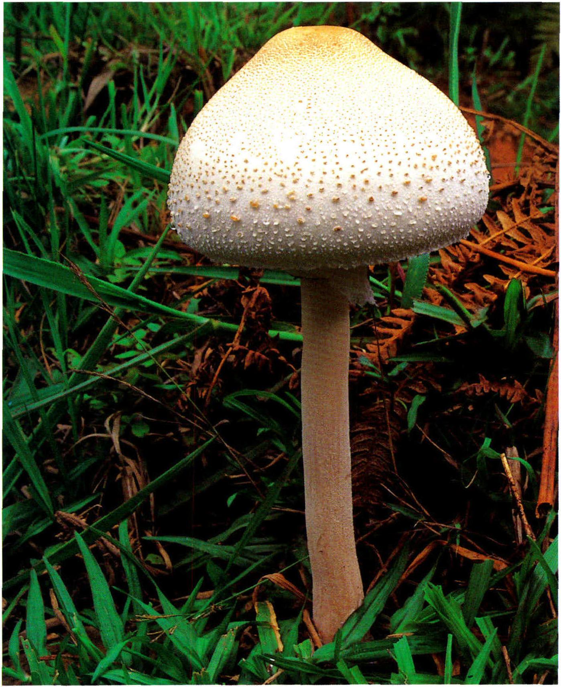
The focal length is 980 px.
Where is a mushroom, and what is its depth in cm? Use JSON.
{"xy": [325, 220], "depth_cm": 27.3}
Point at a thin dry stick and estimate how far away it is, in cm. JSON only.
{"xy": [550, 435], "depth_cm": 34.3}
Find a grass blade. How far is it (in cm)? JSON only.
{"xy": [113, 515], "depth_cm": 34.8}
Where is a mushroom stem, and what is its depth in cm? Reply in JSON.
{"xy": [328, 451], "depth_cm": 32.8}
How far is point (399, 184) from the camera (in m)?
0.275
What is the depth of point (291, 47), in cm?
29.6
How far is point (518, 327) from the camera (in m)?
0.360
